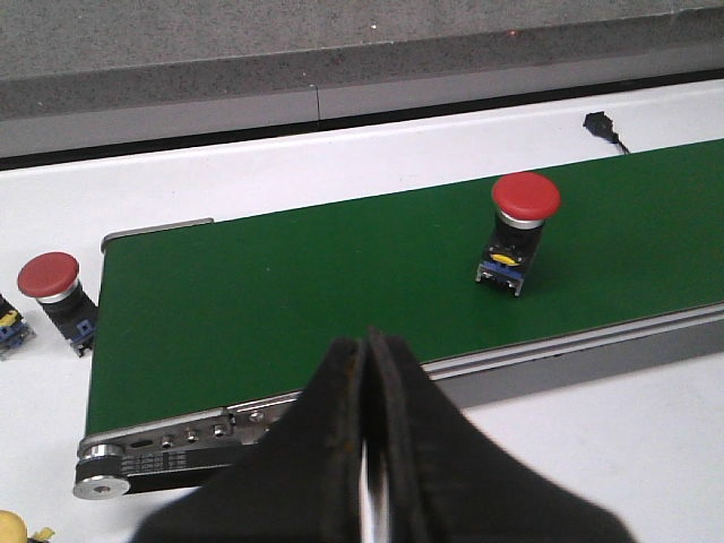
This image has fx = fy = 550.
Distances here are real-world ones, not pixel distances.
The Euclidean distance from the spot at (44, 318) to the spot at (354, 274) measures 25.4 cm.
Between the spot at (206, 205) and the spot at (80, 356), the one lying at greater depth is the spot at (206, 205).
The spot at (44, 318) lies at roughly 43.8 cm from the camera.
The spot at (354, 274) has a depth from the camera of 37.7 cm.
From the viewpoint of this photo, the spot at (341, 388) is 9.1 cm away.
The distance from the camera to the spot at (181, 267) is 38.2 cm.
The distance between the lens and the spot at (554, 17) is 55.6 cm.
